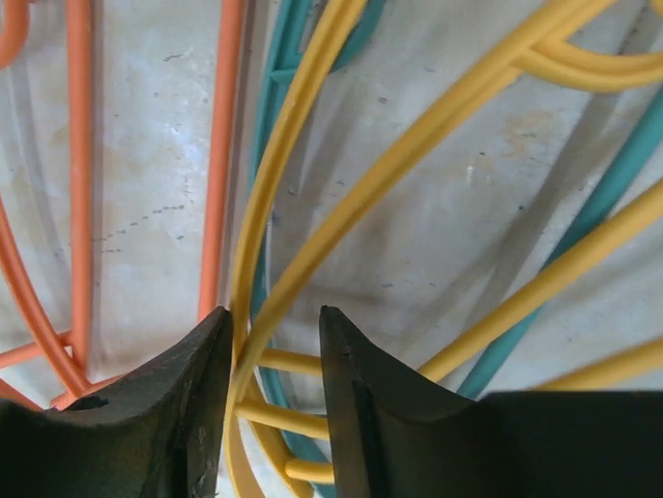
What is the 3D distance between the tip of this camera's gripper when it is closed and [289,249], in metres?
0.025

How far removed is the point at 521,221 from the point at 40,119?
6.85 inches

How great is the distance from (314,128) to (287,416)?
0.097m

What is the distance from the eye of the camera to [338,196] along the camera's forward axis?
15.0 centimetres

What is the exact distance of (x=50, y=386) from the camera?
209 millimetres

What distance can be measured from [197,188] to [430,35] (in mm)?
90

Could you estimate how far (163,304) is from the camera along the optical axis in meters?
0.179

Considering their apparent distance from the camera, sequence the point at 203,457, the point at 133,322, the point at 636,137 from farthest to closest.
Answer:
the point at 133,322 > the point at 636,137 > the point at 203,457

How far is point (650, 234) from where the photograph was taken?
138mm

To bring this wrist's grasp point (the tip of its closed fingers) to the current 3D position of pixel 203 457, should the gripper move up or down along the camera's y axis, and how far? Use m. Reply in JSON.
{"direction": "down", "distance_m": 0.023}

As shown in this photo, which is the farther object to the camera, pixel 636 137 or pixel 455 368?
pixel 455 368

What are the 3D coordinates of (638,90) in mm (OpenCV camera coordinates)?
(81, -42, 126)

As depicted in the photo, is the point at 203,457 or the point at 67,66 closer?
the point at 203,457

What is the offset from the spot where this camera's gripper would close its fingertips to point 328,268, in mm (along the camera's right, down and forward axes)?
(17, -15, 12)

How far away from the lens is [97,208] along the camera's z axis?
16.8 cm

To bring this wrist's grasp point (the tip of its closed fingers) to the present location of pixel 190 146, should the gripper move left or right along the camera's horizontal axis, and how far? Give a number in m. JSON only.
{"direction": "left", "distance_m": 0.032}

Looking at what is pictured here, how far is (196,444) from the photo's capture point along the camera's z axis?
8.5 cm

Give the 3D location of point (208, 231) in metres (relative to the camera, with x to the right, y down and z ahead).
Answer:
(-0.045, -0.006, 0.161)

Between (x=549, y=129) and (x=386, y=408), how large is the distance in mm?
103

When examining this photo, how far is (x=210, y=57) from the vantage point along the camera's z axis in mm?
142

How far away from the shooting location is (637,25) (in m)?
0.121

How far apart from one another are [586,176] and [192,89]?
125 millimetres

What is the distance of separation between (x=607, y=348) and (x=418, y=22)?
11.8 centimetres

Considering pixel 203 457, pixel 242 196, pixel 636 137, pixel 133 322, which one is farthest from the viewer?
pixel 133 322

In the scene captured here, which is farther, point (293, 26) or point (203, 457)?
point (293, 26)

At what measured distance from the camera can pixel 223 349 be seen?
12.2 centimetres

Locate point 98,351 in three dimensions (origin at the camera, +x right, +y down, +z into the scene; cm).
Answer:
(-10.6, 4.7, 19.4)
